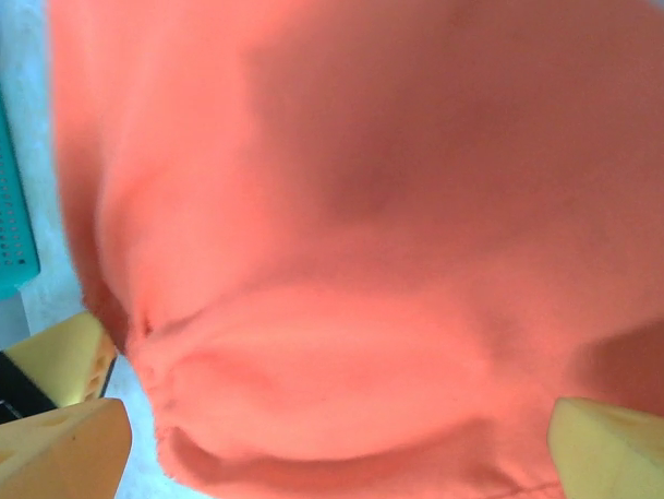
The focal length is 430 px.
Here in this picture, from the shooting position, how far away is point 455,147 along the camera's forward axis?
0.13 m

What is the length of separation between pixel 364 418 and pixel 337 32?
0.13m

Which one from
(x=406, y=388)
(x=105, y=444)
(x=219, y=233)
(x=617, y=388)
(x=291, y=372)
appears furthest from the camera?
(x=219, y=233)

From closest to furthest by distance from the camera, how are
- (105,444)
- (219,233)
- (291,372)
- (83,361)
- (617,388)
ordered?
1. (105,444)
2. (617,388)
3. (291,372)
4. (219,233)
5. (83,361)

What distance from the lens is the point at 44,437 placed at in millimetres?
72

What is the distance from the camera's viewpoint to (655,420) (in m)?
0.08

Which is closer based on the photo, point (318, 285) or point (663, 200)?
point (663, 200)

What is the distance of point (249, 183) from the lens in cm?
17.8

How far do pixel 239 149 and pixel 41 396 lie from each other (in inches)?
7.28

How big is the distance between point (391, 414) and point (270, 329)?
56 mm

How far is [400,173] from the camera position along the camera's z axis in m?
0.14

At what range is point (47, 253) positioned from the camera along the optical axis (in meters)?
0.53

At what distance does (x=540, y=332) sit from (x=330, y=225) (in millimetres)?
76

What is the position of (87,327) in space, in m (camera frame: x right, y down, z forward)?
(-0.136, 0.043, 0.238)

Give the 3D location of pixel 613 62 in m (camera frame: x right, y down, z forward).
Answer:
(0.068, -0.045, 0.102)

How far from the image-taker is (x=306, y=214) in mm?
160

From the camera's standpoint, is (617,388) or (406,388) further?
(406,388)

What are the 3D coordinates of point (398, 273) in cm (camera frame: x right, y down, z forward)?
(2.1, 0.8, 13.7)

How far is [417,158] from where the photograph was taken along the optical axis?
0.14 metres

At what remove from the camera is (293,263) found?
16.2 centimetres

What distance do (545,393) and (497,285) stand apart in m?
0.03
